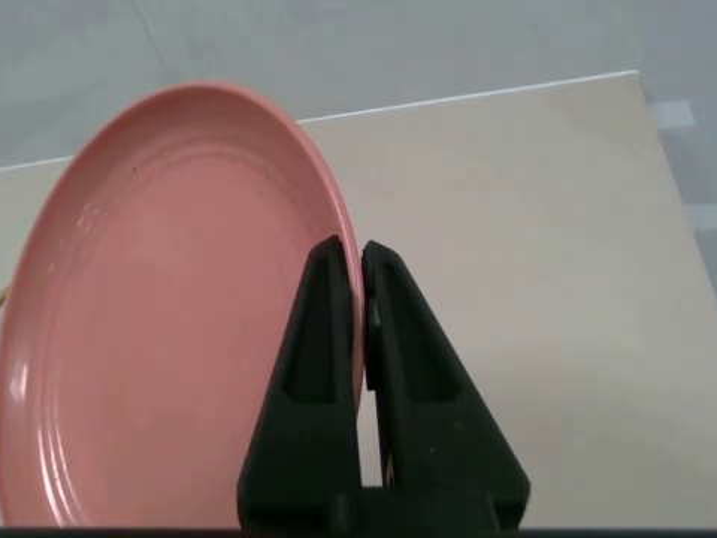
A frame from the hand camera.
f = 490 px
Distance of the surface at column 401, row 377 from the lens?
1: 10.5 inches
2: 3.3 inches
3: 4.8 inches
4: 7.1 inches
2
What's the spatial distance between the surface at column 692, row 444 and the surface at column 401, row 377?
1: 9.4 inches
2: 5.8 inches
1
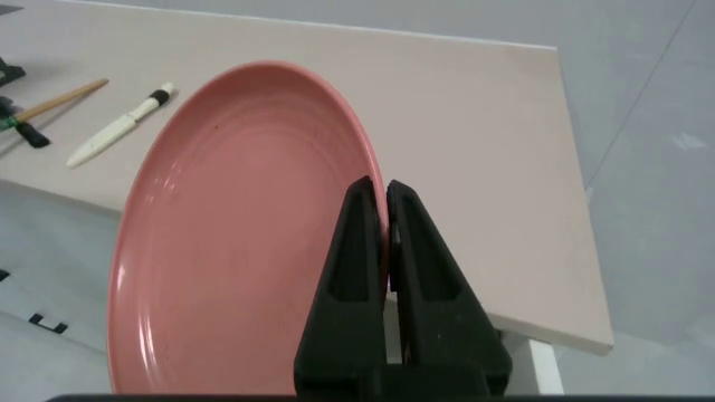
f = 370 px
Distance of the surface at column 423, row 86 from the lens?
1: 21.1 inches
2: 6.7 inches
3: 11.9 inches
1
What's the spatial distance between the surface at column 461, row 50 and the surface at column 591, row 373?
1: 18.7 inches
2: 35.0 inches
2
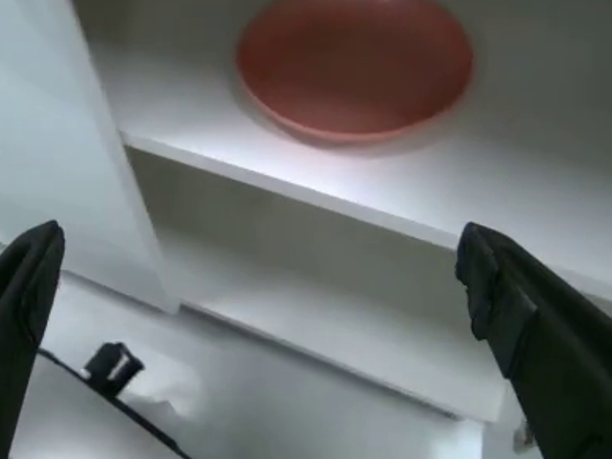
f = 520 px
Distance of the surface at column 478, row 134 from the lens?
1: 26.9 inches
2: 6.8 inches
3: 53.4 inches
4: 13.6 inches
4
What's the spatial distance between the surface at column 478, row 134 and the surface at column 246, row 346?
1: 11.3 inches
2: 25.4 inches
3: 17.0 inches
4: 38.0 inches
3
